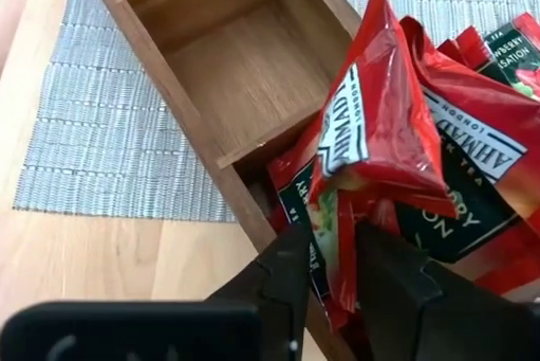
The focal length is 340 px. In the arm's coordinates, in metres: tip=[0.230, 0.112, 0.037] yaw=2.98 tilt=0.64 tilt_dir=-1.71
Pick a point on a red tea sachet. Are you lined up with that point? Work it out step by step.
Red tea sachet: pixel (373, 117)
Spot straight below the gripper: (331, 230)
Offset right in the image ≈ 0.008 m
Offset up in the image ≈ 0.022 m
Image right, in the arm's axes = (cos(yaw), sin(yaw)) = (cos(2.98), sin(2.98)) = (-0.987, 0.161)
Image up, in the arm's axes = (-sin(yaw), cos(yaw)) = (-0.161, -0.987)
Move = offset right × image right + offset up × image up = 0.008 × (-0.987, 0.161) + 0.022 × (-0.161, -0.987) = (-0.011, -0.020) m
New position = tip + move = (0.230, 0.112) + (-0.011, -0.020) = (0.219, 0.092) m
Length of the move = √((-0.011)² + (-0.020)²) = 0.023 m
Lined up (within 0.02 m)? 0.023 ≥ 0.02, so no
